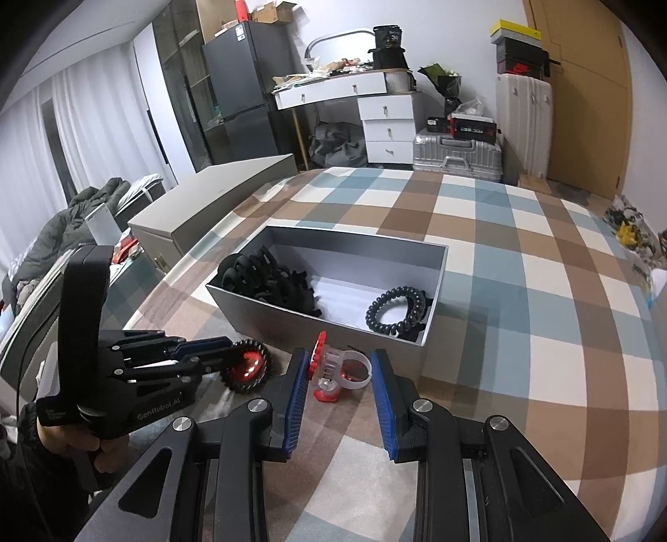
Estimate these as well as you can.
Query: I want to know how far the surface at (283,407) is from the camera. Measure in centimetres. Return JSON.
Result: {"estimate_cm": 7.7}
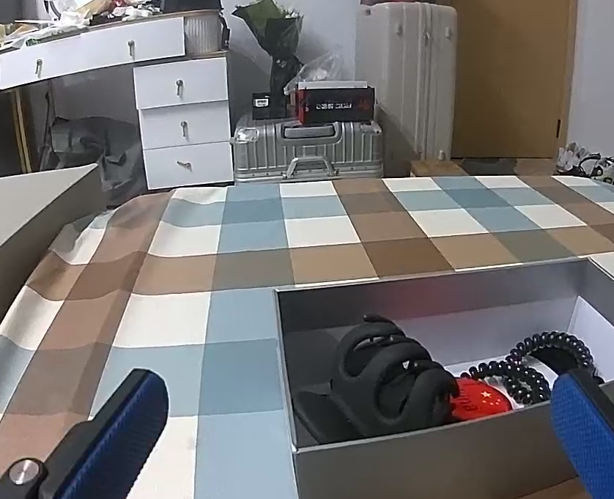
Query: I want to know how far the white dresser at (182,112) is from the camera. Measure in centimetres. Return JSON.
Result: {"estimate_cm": 152.4}
